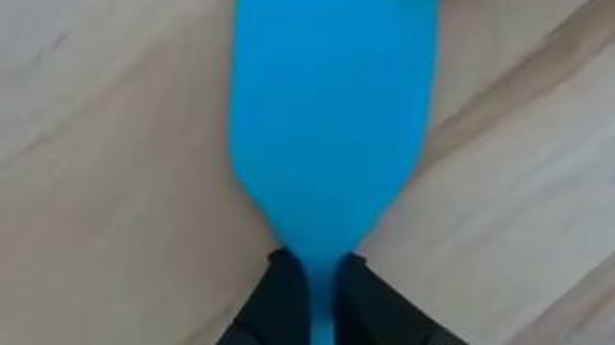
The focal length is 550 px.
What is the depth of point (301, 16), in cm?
10.1
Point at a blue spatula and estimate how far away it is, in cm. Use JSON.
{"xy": [330, 92], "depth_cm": 10.2}
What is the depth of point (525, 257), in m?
0.105
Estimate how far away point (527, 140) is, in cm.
10.3
